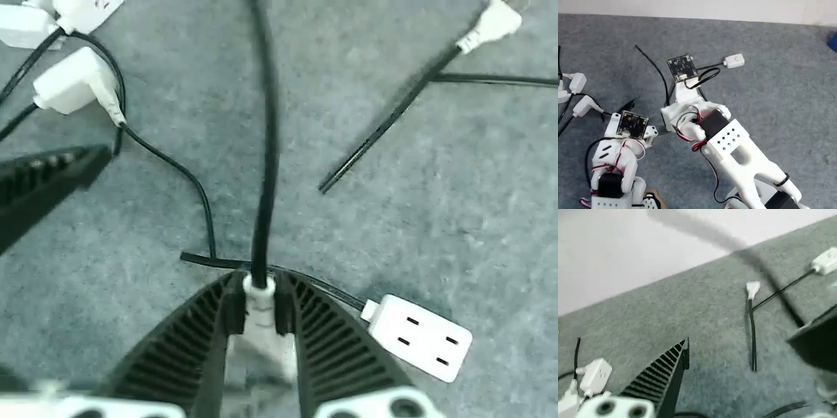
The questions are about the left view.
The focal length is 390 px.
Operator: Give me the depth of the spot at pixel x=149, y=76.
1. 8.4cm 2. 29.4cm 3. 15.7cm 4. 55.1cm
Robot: 2
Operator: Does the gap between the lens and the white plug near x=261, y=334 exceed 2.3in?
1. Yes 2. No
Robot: 1
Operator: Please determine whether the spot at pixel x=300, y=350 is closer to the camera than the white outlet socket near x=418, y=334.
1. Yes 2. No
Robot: 1
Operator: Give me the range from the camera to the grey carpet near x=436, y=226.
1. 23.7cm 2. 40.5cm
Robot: 1
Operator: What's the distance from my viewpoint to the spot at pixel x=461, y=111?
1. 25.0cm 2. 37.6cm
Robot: 1
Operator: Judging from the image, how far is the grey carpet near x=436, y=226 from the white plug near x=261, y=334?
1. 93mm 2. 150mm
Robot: 2
